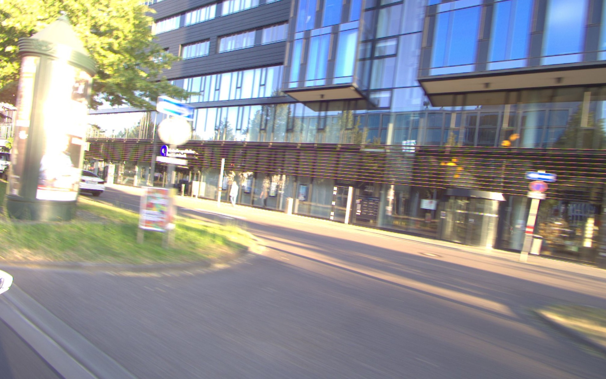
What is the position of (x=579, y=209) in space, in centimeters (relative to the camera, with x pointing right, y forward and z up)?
(1504, 1704, -59)

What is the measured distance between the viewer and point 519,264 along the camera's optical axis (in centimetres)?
1175

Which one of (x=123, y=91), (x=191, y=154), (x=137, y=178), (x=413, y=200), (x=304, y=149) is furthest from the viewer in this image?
(x=137, y=178)

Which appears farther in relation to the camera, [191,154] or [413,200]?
[191,154]

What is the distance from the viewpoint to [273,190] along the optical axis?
23.9 meters

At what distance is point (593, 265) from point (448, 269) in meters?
10.0

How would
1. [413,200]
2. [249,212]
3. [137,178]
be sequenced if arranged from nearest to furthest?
[413,200], [249,212], [137,178]

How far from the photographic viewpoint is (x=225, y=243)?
777 cm

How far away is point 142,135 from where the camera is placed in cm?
3368

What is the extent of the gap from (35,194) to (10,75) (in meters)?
6.61

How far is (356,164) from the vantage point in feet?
77.0

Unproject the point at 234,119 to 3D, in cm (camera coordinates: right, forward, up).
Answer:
(-599, 2659, 642)

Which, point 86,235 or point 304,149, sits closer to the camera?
point 86,235

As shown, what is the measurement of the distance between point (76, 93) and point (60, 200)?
9.10 ft

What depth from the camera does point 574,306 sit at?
6.42m

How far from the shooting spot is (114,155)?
3519 cm

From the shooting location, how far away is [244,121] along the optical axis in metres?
25.9

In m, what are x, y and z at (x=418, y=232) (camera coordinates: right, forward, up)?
(6.58, 17.99, -1.91)

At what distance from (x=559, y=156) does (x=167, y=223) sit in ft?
56.7

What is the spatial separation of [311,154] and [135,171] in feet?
71.5

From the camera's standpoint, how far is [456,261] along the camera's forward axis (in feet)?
35.3

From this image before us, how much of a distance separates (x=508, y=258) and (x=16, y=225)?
16270 millimetres

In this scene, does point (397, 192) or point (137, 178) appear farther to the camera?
point (137, 178)
